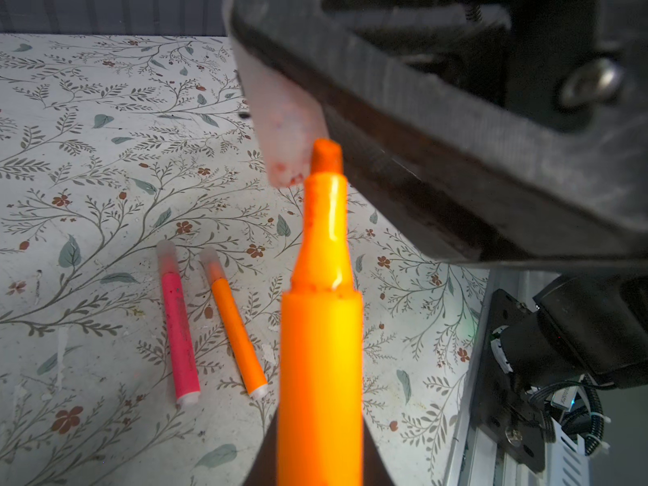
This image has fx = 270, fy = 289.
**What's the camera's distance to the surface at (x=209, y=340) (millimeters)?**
221 mm

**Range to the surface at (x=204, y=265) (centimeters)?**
25.1 cm

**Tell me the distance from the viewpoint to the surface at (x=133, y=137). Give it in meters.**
0.327 m

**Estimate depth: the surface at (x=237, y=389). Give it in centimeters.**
20.8 cm

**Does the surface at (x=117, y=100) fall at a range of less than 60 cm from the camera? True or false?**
true

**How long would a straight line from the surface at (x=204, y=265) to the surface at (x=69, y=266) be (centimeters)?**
10.2 cm

